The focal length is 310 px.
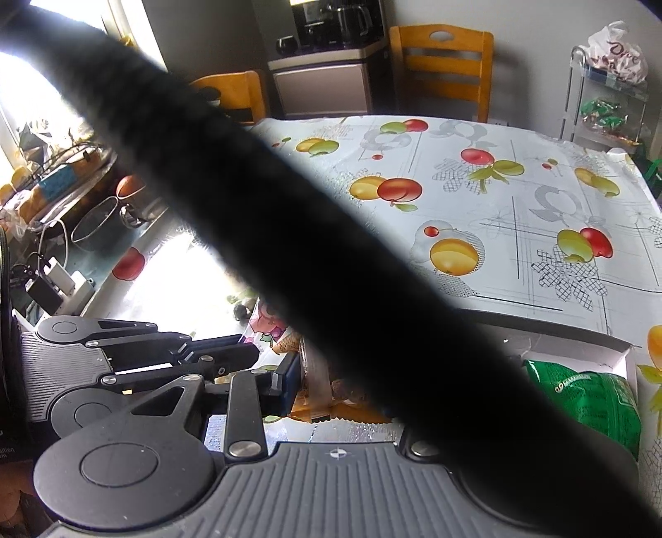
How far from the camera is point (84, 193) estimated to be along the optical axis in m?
0.499

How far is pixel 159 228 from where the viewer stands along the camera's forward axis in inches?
17.41

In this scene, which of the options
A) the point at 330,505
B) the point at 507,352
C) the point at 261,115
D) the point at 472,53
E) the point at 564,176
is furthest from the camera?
the point at 472,53

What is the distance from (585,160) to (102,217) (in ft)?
3.107

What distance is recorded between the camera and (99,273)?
43.3cm

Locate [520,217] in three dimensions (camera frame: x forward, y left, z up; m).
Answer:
(0.337, -0.233, 0.086)

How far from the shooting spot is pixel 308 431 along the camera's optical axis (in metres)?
0.233

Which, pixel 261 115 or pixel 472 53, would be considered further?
pixel 472 53

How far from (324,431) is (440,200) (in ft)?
1.011

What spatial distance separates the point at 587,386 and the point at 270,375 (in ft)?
0.620

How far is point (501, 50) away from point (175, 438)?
1496mm

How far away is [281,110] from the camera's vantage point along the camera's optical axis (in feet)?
3.844

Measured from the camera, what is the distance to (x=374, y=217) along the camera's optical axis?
1.242ft

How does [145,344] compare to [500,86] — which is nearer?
[145,344]

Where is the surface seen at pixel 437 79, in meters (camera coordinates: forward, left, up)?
(1.061, -0.427, 0.877)

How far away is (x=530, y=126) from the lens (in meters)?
1.087

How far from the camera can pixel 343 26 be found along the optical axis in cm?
93.3

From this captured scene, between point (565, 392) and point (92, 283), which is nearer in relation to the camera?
point (565, 392)

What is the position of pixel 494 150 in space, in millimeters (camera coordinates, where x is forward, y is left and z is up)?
(436, -264, 225)

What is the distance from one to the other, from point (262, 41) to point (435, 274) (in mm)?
1591

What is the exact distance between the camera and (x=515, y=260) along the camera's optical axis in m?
0.299

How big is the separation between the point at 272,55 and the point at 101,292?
123.5 centimetres

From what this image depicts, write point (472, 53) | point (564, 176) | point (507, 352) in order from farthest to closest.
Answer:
point (472, 53)
point (564, 176)
point (507, 352)
